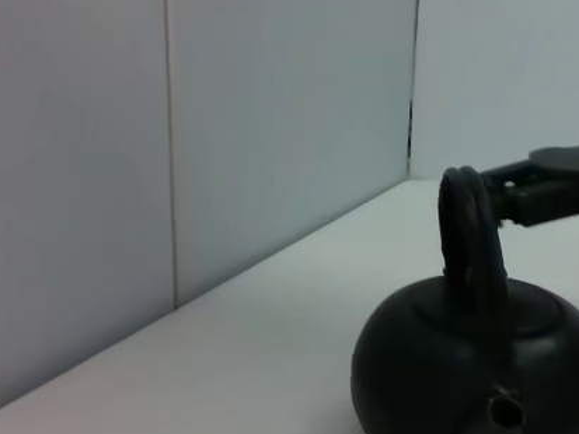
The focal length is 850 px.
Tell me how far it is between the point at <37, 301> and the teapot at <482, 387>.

Somewhere around 0.277 metres.

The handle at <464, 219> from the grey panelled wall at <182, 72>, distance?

Roughly 0.264 metres.

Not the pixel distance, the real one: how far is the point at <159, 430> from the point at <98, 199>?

Straight line: 0.152 metres.

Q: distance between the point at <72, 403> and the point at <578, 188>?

It comes to 0.314 metres.

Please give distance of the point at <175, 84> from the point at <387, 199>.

About 0.356 metres.

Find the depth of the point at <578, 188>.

The point at <578, 188> sits about 0.457 metres away.

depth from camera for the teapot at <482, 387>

Roughly 0.382 metres from the viewpoint.

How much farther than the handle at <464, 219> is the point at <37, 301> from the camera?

Around 0.117 metres, I think.

